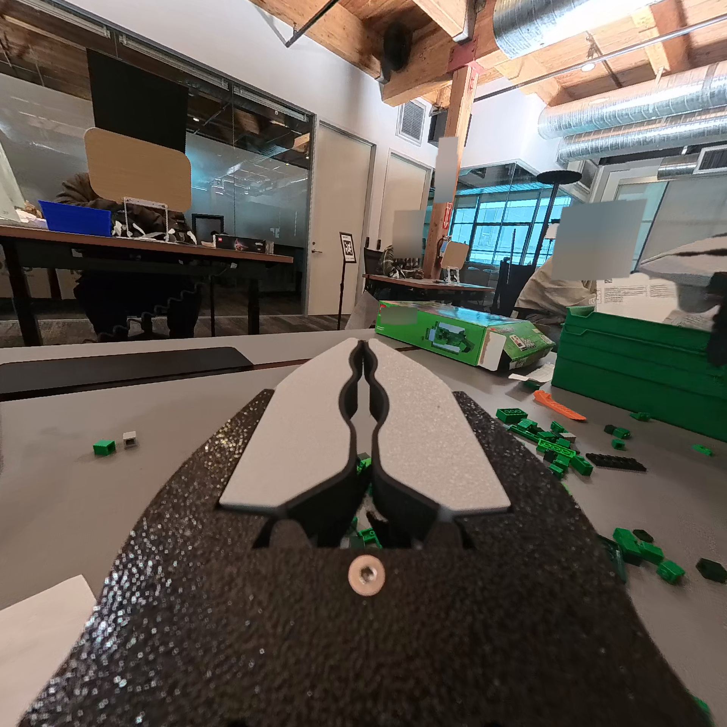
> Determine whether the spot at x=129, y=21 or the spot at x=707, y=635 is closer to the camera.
spot at x=707, y=635
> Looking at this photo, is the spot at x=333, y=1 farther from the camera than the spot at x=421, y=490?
yes
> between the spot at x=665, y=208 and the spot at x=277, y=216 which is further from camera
spot at x=665, y=208
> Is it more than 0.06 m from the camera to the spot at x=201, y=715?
no
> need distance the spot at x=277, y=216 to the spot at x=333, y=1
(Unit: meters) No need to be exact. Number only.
1.9
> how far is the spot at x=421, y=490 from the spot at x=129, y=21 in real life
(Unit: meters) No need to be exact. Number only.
4.2
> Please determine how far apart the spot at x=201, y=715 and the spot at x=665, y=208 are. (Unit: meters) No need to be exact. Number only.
7.5
